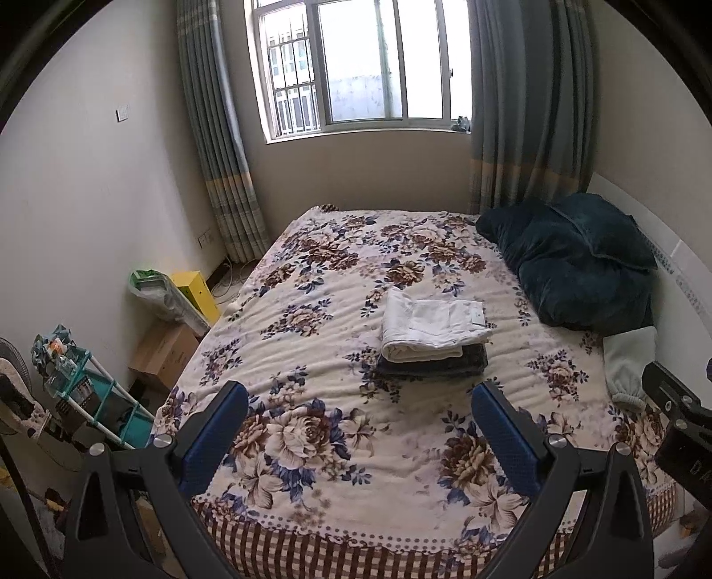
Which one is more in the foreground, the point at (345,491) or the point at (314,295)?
the point at (345,491)
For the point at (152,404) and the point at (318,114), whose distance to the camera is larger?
the point at (318,114)
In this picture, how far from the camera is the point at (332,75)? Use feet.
4.7 ft
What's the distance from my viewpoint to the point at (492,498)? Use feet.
1.6 ft
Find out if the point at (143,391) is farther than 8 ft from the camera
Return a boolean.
false
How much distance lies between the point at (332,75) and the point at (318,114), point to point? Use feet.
1.1 ft
